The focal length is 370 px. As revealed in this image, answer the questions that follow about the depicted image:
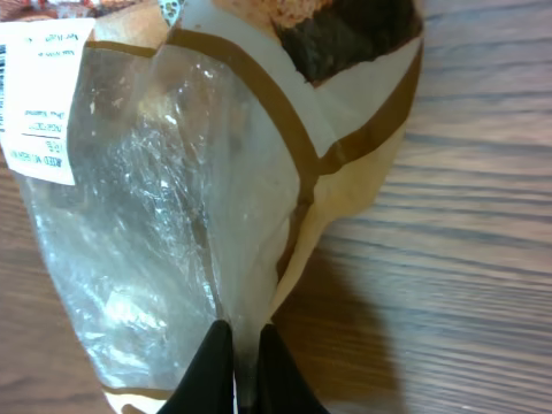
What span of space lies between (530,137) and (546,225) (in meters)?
0.030

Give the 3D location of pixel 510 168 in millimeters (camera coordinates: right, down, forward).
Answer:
(73, -12, 120)

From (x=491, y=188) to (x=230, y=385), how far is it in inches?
4.09

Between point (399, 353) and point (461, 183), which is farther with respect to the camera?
point (399, 353)

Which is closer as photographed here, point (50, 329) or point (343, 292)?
point (343, 292)

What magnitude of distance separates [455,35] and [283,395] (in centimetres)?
10.7

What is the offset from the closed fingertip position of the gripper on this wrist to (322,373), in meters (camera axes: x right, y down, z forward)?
(0.026, 0.039, 0.071)

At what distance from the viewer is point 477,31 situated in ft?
0.357

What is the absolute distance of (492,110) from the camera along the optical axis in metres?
0.116

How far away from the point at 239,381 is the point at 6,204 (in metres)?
0.157

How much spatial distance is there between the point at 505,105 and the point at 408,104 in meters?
0.027

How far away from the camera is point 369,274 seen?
144mm

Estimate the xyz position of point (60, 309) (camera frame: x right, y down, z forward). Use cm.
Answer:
(-11.3, 5.4, 18.9)

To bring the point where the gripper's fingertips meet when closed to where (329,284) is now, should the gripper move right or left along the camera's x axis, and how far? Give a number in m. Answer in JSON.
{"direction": "right", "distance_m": 0.026}

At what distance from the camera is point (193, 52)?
0.405ft

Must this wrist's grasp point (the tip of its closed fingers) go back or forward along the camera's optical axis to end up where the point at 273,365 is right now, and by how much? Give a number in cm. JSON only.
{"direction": "back", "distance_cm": 2.4}

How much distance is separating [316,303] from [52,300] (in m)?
0.138

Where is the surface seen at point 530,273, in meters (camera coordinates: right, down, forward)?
(0.086, 0.023, 0.131)

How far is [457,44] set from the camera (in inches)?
4.37

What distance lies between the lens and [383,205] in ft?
0.436

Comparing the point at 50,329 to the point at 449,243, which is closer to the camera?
the point at 449,243

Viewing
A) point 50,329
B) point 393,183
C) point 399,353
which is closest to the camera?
point 393,183

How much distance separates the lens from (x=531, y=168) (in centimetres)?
11.9

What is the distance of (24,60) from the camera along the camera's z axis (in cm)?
11.5

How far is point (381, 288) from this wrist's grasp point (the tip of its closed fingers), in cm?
6.8

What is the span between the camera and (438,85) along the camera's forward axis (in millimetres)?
116

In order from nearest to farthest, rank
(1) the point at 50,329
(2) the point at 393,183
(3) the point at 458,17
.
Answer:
(3) the point at 458,17
(2) the point at 393,183
(1) the point at 50,329
